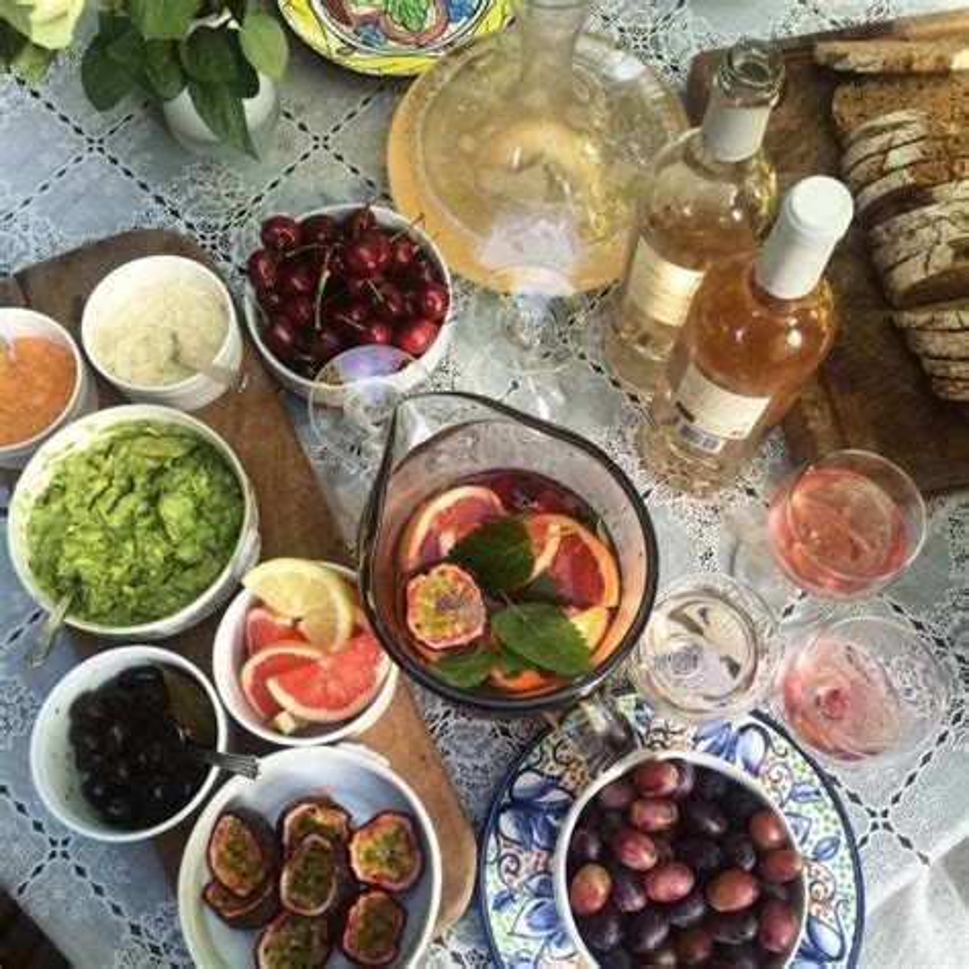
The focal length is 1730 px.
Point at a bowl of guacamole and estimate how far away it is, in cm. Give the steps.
Pixel: (133, 522)
Edges: (9, 536), (254, 508)
Size in the image = √((254 − 9)² + (536 − 508)²) = 247 px
Physical size ≈ 14.2 cm
Depth = focal length × physical size / size in the image = 1730 × 14.2 / 247 = 99.5 cm
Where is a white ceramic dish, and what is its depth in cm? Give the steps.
Pixel: (620, 773)
Edges: (557, 847), (790, 828)
Size in the image = √((790 − 557)² + (847 − 828)²) = 234 px
Physical size ≈ 12.6 cm
Depth = focal length × physical size / size in the image = 1730 × 12.6 / 234 = 93.2 cm
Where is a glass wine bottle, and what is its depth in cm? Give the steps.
Pixel: (696, 213)
Edges: (622, 381), (769, 45)
Size in the image = √((769 − 622)² + (381 − 45)²) = 367 px
Physical size ≈ 20.3 cm
Depth = focal length × physical size / size in the image = 1730 × 20.3 / 367 = 95.7 cm
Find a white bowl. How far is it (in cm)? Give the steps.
Pixel: (86, 440)
Edges: (31, 463), (238, 579)
Size in the image = √((238 − 31)² + (579 − 463)²) = 237 px
Physical size ≈ 13.7 cm
Depth = focal length × physical size / size in the image = 1730 × 13.7 / 237 = 100.0 cm
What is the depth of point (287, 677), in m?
0.971
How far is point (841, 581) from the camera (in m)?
1.018
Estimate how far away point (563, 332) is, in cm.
109.5
